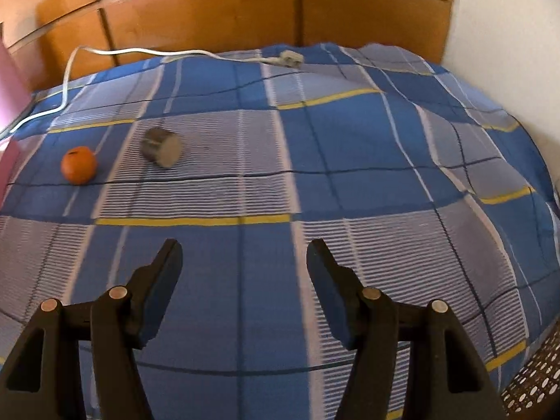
Going straight from the dark cylinder located at (162, 148) to the blue checked cloth located at (331, 177) covers 14.7 centimeters.
A gripper closing on the dark cylinder located at (162, 148) needs an opening of about 4.1 centimeters.
